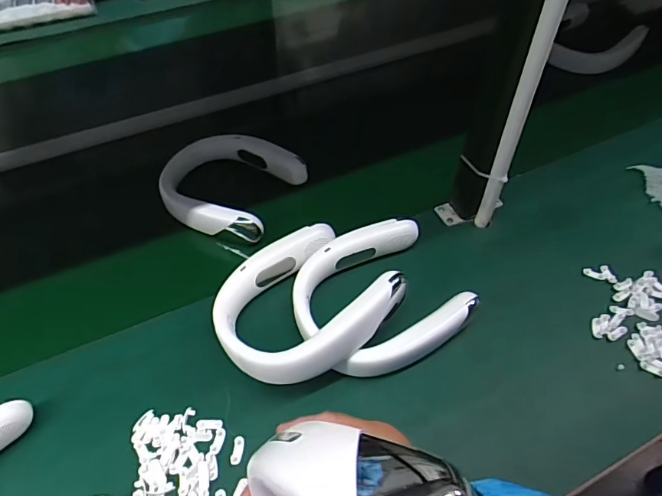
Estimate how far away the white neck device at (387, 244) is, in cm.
60.4
